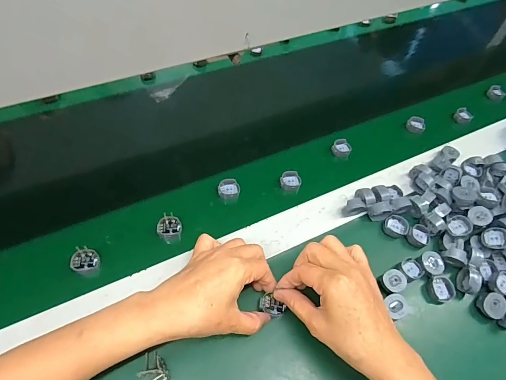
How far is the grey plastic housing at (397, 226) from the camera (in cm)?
43.6
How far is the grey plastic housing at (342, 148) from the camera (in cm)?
52.3
